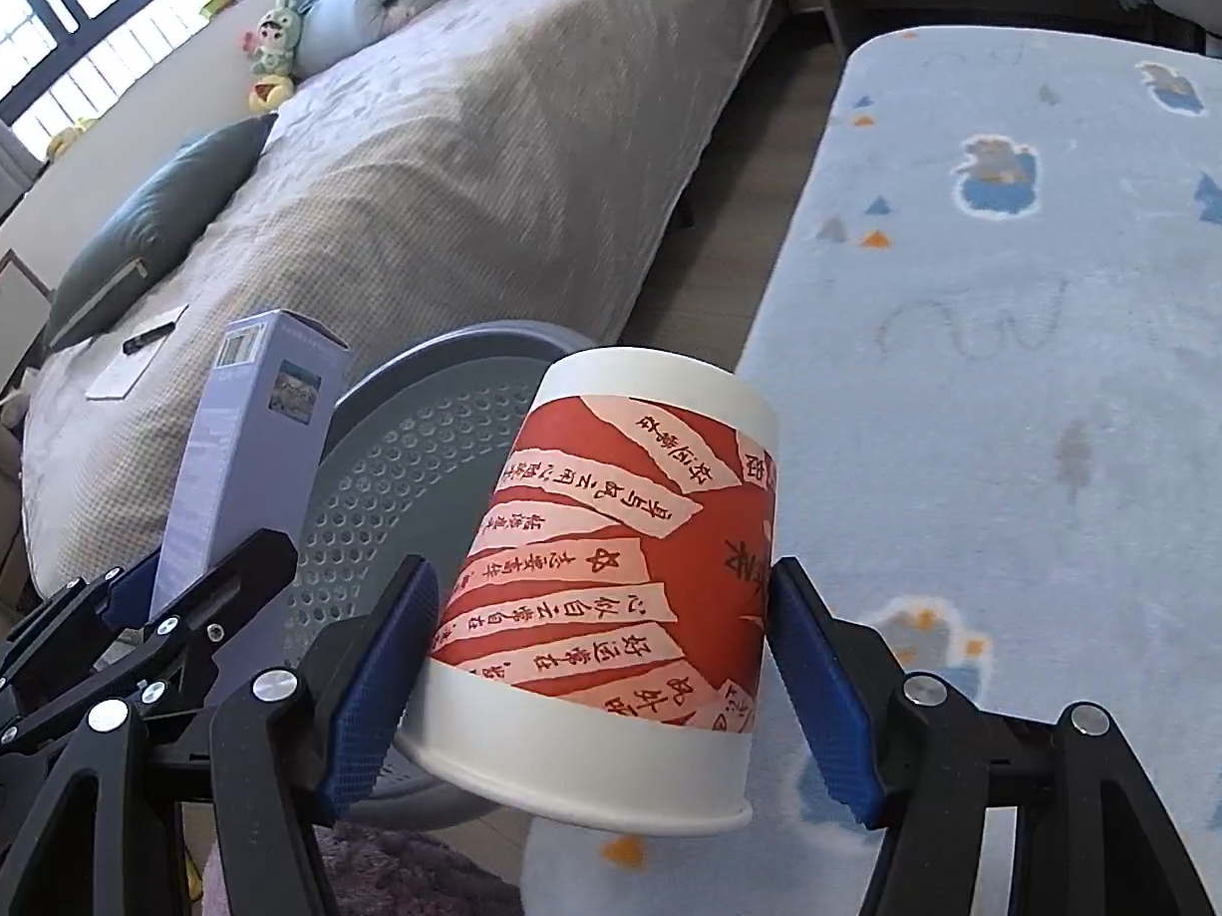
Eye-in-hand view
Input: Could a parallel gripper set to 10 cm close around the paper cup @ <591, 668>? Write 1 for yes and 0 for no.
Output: 1
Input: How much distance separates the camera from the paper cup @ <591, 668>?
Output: Estimated at 81 mm.
